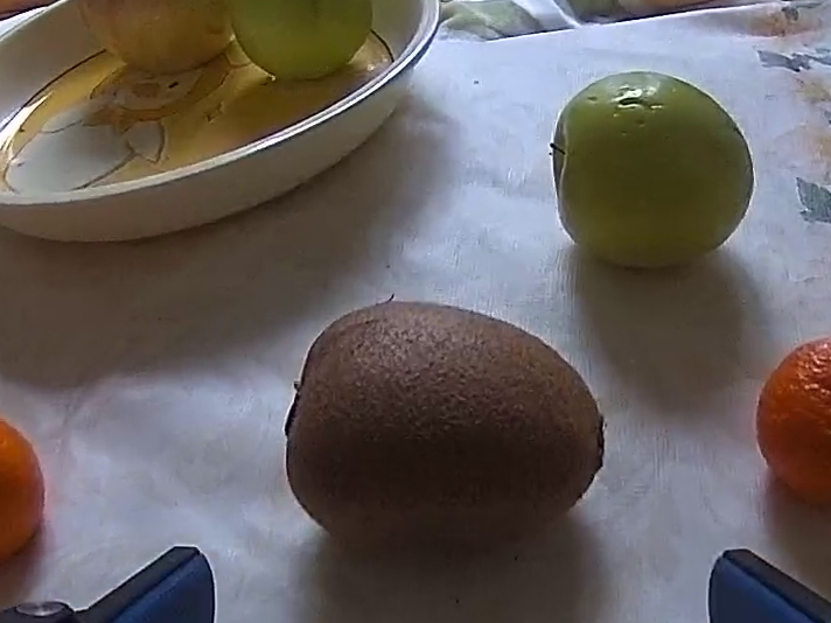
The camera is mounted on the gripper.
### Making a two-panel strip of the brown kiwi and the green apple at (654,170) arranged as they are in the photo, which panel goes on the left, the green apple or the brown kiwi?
the brown kiwi

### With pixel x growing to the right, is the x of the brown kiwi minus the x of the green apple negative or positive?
negative

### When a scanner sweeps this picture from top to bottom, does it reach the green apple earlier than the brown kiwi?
yes

